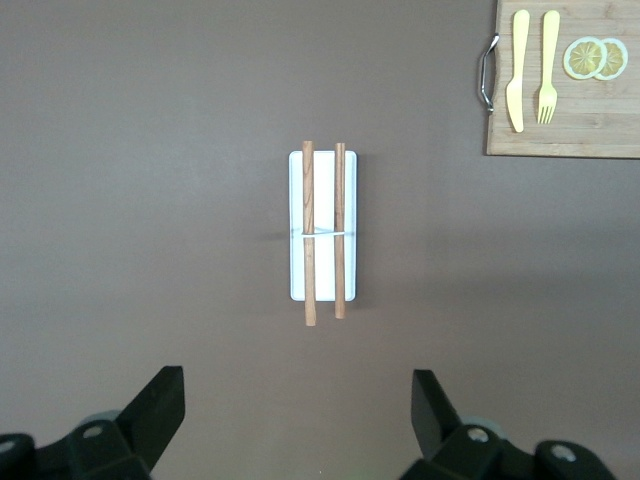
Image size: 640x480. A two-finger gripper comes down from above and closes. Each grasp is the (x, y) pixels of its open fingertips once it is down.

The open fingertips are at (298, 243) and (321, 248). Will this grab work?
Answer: Yes

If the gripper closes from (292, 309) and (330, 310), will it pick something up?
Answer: No

